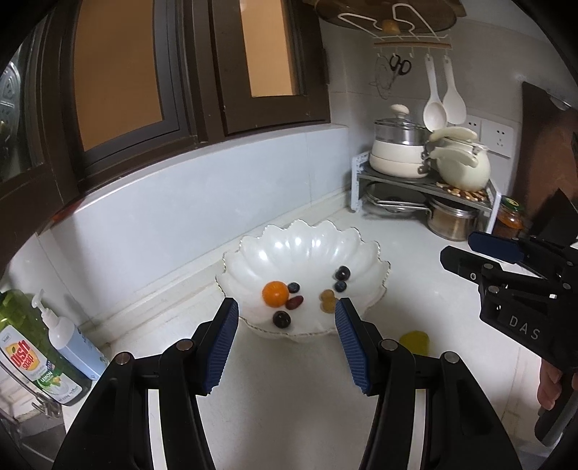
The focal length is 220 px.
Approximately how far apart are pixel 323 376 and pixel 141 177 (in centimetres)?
40.3

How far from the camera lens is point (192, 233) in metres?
0.390

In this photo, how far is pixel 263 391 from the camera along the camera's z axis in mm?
250

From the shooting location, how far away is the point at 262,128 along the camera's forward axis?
47.2cm

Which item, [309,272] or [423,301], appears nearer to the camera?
[423,301]

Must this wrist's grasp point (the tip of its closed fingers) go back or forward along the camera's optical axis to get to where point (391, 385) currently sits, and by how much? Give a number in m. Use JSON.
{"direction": "back", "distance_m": 0.076}

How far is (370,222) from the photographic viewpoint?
23.01 inches

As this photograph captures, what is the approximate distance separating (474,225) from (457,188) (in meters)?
0.123

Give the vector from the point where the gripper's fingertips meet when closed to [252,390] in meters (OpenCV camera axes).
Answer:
(-0.045, 0.160, 0.121)

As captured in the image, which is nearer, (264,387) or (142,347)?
(264,387)

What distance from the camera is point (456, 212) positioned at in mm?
416

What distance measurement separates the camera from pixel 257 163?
428 mm

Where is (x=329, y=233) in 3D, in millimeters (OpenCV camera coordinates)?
(90, -25, 455)

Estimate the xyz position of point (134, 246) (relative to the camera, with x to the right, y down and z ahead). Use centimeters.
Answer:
(-26.0, 0.2, 31.8)

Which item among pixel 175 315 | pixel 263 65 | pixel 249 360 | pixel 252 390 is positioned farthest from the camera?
pixel 263 65

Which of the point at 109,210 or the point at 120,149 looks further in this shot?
the point at 120,149

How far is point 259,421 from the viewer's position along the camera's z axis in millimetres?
213

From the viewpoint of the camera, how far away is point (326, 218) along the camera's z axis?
62.4 centimetres

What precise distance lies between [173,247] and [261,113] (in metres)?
0.354

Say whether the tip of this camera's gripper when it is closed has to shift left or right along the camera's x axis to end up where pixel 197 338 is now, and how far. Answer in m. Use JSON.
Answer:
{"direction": "left", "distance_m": 0.037}

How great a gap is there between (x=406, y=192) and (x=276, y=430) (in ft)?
2.288

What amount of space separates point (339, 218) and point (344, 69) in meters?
0.449

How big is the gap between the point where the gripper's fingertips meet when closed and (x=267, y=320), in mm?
218

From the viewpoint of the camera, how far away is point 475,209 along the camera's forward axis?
0.404 meters

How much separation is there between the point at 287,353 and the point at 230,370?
0.286ft

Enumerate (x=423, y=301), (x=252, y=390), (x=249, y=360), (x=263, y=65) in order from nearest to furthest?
(x=252, y=390)
(x=249, y=360)
(x=423, y=301)
(x=263, y=65)

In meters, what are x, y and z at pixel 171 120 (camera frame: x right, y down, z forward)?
(-0.257, -0.280, 0.391)
